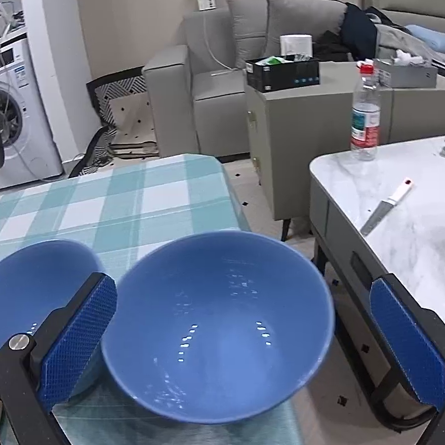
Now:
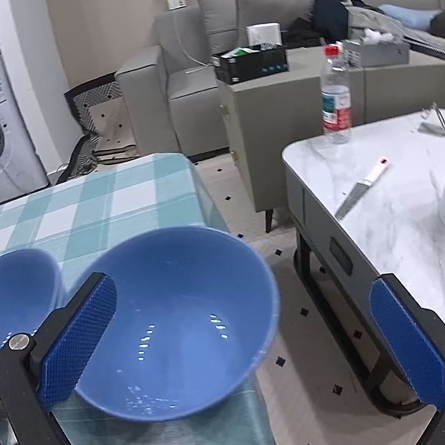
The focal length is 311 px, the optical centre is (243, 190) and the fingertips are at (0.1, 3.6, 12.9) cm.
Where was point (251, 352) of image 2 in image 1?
[304, 365]
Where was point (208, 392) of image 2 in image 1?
[249, 398]
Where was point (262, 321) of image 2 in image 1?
[316, 334]
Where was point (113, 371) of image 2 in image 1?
[153, 369]
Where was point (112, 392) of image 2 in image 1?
[152, 388]
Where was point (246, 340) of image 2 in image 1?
[297, 352]
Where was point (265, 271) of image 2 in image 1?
[320, 283]
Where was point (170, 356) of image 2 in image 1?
[210, 358]
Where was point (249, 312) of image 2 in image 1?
[301, 323]
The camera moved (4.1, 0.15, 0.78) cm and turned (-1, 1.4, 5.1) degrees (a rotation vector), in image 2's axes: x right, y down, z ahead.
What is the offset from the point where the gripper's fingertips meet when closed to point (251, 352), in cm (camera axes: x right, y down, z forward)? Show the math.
Same point in image 1: (304, 365)
Lens distortion: too large to triangulate
Depth ≈ 18.7 cm
Right of the camera ≈ 0.6 cm
Down from the camera ≈ 10.8 cm
From the fingertips = (right, down, depth) − fingertips = (0.6, 10.8, 18.7) − (0.1, 3.6, 12.9) = (0.5, 7.2, 5.8) cm
Between the fingers? no
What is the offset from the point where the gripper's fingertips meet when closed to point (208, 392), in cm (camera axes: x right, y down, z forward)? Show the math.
Same point in image 1: (249, 398)
Lens distortion: too large to triangulate
Depth ≈ 20.3 cm
Right of the camera ≈ -2.7 cm
Down from the camera ≈ 15.7 cm
From the fingertips = (right, down, depth) − fingertips = (-2.7, 15.7, 20.3) − (0.1, 3.6, 12.9) = (-2.8, 12.1, 7.4) cm
Between the fingers? no
